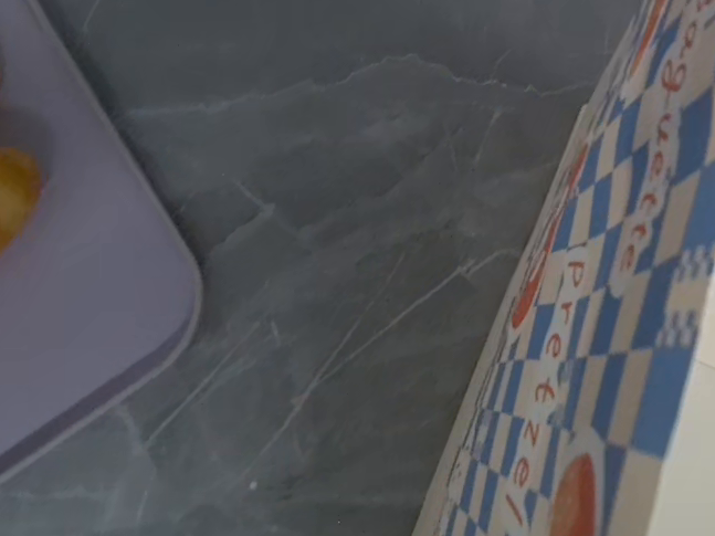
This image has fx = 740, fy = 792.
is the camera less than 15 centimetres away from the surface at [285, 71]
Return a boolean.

False

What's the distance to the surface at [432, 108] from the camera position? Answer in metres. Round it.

Approximately 0.37 metres.

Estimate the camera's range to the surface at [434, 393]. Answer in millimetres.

Approximately 359 millimetres.

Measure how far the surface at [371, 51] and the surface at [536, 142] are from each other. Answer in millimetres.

Approximately 93 millimetres.

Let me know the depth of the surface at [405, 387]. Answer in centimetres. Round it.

Approximately 36 centimetres.

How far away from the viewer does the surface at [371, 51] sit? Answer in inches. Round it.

Approximately 15 inches.

